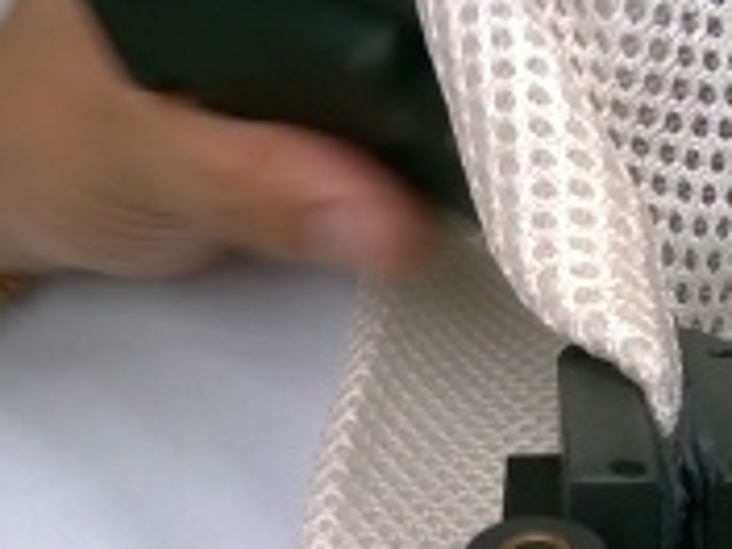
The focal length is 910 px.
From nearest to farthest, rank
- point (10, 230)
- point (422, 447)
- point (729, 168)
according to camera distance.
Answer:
point (729, 168), point (422, 447), point (10, 230)

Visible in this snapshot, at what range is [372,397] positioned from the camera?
185mm

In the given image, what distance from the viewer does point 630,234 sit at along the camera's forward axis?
0.312ft

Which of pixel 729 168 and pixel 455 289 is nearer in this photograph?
pixel 729 168

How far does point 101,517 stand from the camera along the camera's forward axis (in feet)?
0.72

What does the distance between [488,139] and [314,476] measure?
0.353ft

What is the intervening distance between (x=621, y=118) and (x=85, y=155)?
9.5 cm

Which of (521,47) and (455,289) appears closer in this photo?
(521,47)

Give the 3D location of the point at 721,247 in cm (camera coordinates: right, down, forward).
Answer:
(5.4, -0.4, 13.0)

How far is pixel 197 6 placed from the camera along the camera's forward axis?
0.13 m

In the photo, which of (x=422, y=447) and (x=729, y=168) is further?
(x=422, y=447)

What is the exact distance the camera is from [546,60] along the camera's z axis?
0.10m

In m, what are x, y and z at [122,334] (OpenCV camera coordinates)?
(-0.059, 0.016, 0.248)

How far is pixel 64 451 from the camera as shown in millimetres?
232

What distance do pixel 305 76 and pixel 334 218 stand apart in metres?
0.02

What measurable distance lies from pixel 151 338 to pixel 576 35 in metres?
0.15

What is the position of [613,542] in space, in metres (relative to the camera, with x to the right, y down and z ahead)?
(0.021, 0.023, 0.073)

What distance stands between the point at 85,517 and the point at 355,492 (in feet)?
0.24

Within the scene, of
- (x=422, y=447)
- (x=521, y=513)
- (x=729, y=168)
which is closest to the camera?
(x=521, y=513)

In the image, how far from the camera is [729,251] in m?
0.13

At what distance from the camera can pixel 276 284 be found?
0.24 metres

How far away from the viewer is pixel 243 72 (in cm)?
14.2
